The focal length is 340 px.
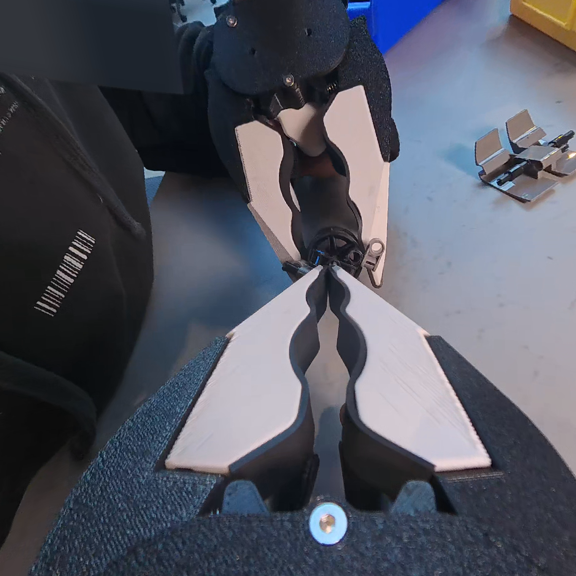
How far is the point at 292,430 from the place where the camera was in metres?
0.069

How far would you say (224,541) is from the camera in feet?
0.162

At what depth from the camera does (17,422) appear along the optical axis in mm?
192

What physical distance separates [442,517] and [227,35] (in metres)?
0.222

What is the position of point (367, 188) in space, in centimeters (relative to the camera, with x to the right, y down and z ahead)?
(4.4, -5.1, 17.4)

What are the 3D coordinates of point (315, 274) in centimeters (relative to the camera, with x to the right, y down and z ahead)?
(1.2, -0.5, 12.5)

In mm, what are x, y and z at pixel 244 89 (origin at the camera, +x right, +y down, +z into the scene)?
(-19, -102, 185)

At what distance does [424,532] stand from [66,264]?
0.223m

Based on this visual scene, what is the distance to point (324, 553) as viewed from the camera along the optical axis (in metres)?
0.048

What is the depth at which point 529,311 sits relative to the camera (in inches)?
6.27

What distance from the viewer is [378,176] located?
17.2cm

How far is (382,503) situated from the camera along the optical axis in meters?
0.137

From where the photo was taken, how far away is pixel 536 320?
0.156 meters

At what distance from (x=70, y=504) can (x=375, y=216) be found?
158mm

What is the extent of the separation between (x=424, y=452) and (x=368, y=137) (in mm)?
157

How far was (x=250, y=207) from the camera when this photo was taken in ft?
0.630

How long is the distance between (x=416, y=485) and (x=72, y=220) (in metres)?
0.231
